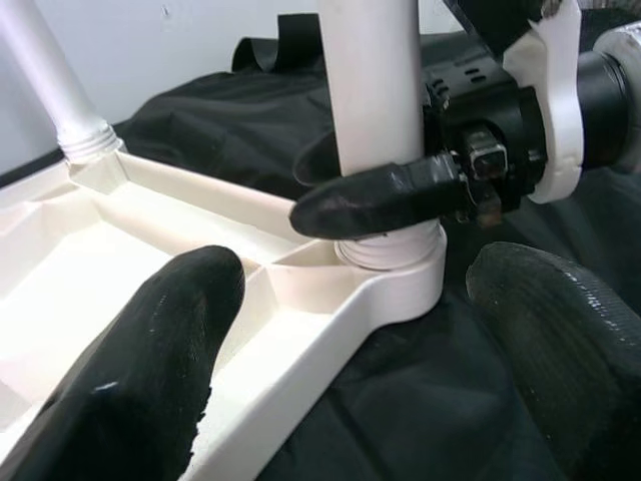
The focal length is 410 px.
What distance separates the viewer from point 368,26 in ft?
0.483

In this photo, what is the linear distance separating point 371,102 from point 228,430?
0.131 metres

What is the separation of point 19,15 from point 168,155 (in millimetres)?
151

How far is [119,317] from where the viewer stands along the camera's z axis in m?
0.069

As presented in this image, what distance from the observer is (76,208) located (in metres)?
0.327

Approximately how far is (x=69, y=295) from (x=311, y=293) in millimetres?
168

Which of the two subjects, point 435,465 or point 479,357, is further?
point 479,357

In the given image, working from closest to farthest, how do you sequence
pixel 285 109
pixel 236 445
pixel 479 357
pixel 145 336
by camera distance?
pixel 145 336 → pixel 236 445 → pixel 479 357 → pixel 285 109

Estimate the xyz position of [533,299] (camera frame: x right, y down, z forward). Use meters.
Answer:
(0.039, 0.011, 0.076)

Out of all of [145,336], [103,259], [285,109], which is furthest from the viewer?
[285,109]

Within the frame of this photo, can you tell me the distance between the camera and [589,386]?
0.205ft

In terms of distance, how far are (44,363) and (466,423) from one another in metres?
0.199

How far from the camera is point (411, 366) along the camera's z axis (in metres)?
0.188

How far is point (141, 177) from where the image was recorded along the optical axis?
356 millimetres

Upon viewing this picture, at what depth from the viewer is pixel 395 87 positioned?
15.8 centimetres

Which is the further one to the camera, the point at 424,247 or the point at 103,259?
the point at 103,259

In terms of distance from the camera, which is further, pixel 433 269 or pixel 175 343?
pixel 433 269

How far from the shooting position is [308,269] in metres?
0.210

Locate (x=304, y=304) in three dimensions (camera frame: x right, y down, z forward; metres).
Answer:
(-0.009, 0.034, 0.214)

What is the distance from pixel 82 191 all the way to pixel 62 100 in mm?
90

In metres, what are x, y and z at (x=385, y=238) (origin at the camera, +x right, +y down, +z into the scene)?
(0.028, 0.000, 0.188)

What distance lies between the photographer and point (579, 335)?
0.212ft

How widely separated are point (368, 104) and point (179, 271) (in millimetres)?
111
